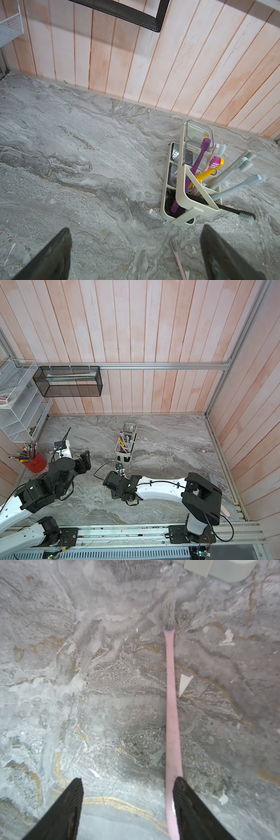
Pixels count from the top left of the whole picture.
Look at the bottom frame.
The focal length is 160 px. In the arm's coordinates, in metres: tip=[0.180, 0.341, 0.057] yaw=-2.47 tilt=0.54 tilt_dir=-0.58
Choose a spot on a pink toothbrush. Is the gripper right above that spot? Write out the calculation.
Pink toothbrush: pixel (171, 705)
Where the gripper would land: (140, 761)
Offset right in the picture ≈ 0.028 m
Offset up in the picture ≈ 0.047 m
Picture right, in the arm's axes = (cos(yaw), sin(yaw)) = (cos(-2.47), sin(-2.47)) = (-0.783, -0.622)
Picture up, in the arm's axes = (-sin(yaw), cos(yaw)) = (0.622, -0.783)
Move = offset right * picture right + offset up * picture up = 0.028 * (-0.783, -0.622) + 0.047 * (0.622, -0.783) = (0.007, -0.054) m
Goal = tip + move = (0.180, 0.341) + (0.007, -0.054) = (0.187, 0.287) m
Distance to move = sqrt(0.007^2 + (-0.054)^2) = 0.054 m
Lined up (within 0.02 m)? 0.054 >= 0.02, so no
